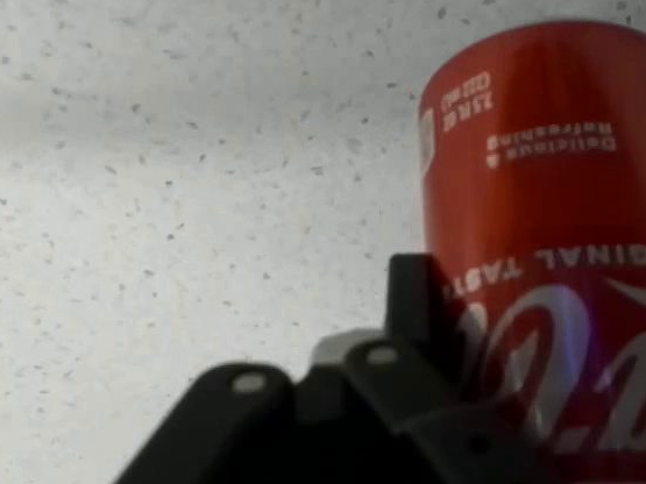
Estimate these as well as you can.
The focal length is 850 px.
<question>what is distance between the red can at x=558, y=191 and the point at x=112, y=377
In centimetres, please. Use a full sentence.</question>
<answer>The distance separating the red can at x=558, y=191 and the point at x=112, y=377 is roughly 23.4cm.</answer>
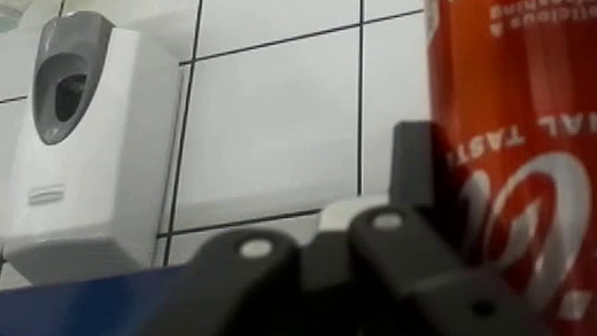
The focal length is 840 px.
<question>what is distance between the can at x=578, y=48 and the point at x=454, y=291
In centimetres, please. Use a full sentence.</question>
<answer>The distance separating the can at x=578, y=48 and the point at x=454, y=291 is roughly 5.8cm.</answer>
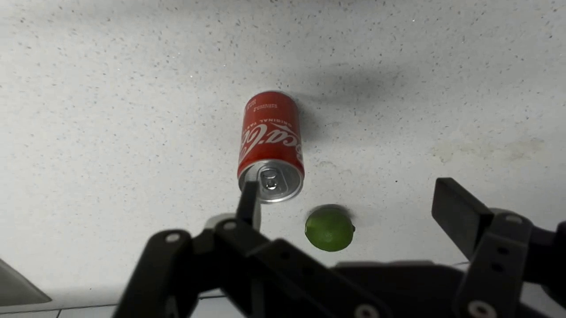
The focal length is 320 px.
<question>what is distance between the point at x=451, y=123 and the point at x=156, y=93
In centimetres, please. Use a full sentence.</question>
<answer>The distance separating the point at x=451, y=123 and the point at x=156, y=93 is roughly 31.1cm.</answer>
